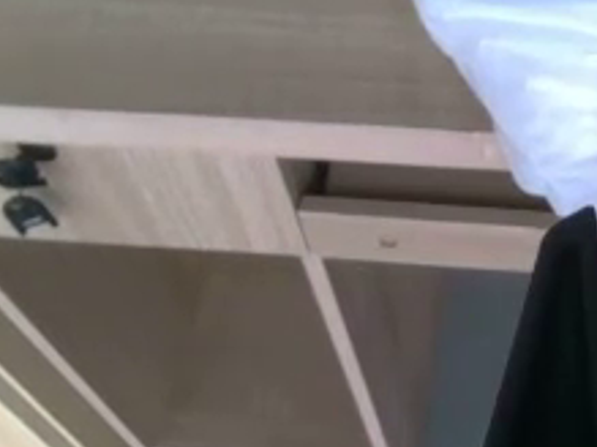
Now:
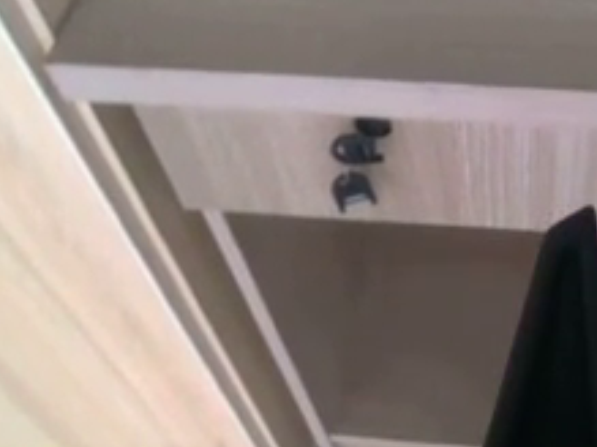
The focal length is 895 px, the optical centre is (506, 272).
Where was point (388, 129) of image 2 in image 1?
[53, 154]
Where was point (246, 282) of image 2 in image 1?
[1, 300]
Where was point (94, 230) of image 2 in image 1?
out of view
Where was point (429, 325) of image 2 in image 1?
[265, 339]
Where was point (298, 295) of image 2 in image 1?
[88, 312]
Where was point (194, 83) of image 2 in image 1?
out of view
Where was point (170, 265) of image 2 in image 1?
out of view
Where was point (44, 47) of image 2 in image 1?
out of view
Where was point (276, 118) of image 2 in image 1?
out of view
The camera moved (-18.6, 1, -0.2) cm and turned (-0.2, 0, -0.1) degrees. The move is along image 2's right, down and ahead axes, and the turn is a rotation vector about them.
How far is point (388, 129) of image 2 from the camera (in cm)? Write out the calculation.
In image 1: (53, 154)
Lens distortion: small
Without the rotation = (53, 154) rotated by (0.2, 0, 0.1) degrees = (53, 150)
Shift in x = 53 − 388 = -335 px
Pixels from centre = 53 − 506 = -453 px
Depth = (focal length × move right − pixels from centre × move ahead) / shift = (895 × (-18.6) − (-453) × (-0.2)) / (-335) = (-16647 − 90.6) / (-335) = -16737.6 / (-335) = 50.0 cm
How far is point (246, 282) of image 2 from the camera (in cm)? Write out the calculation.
In image 1: (1, 300)
Lens distortion: small
Without the rotation = (1, 300) rotated by (0.2, 0, 0.1) degrees = (1, 296)
Shift in x = 1 − 246 = -245 px
Pixels from centre = 1 − 506 = -505 px
Depth = (focal length × move right − pixels from centre × move ahead) / shift = (895 × (-18.6) − (-505) × (-0.2)) / (-245) = (-16647 − 101) / (-245) = -16748 / (-245) = 68.4 cm
